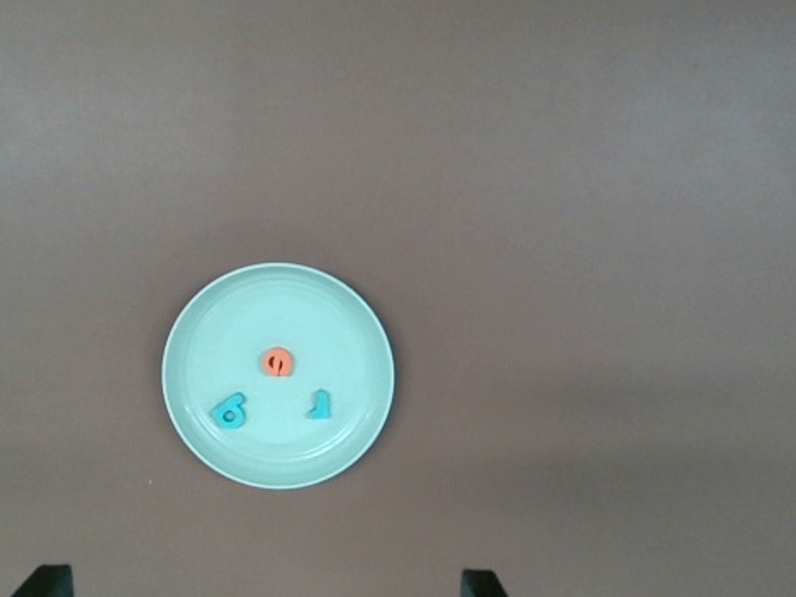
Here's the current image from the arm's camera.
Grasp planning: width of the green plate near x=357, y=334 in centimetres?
20.0 cm.
